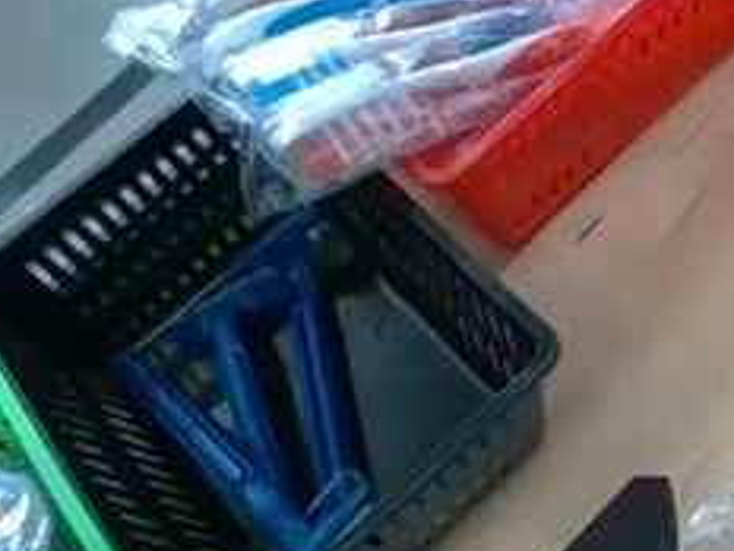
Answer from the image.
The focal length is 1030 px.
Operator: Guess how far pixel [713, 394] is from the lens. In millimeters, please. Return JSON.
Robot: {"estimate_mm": 266}
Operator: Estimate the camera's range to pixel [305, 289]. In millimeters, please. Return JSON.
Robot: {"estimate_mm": 339}
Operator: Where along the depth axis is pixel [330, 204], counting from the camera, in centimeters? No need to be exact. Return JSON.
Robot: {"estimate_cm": 35}
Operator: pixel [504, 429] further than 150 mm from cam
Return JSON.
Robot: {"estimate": true}
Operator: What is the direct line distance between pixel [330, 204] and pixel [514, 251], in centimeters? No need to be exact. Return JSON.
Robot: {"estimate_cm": 6}
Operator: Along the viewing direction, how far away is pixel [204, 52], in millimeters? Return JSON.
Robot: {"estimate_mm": 302}
